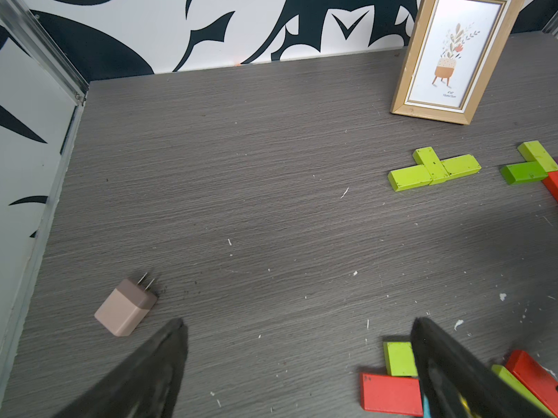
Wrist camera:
From where this photo was taken, how far away is the pink charger plug located at (124, 311)?

0.277 metres

Estimate how far from the lens the surface at (360, 73) is.

0.484 metres

The surface at (470, 63) nearer to the lens than the surface at (30, 133)?

Yes

What's the range from the camera to the surface at (39, 286)?

0.322 metres

